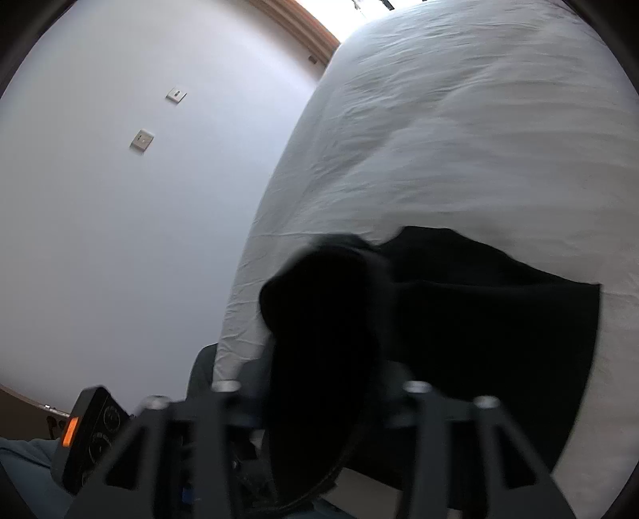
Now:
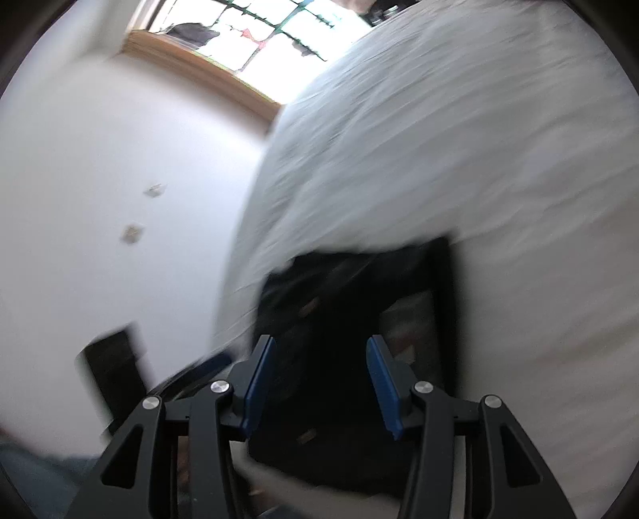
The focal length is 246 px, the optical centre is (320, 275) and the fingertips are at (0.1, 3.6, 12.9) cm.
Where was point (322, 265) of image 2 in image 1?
[452, 250]
